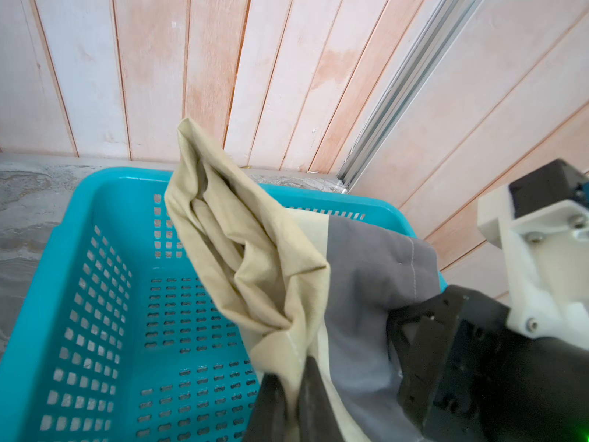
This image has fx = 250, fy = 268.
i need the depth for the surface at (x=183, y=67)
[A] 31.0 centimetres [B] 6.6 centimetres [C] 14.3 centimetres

A

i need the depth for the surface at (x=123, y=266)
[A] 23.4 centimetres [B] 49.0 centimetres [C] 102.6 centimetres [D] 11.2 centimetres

A

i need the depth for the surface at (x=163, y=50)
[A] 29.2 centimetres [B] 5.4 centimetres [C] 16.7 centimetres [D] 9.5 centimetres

A

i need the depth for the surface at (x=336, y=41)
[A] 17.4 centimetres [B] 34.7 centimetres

B

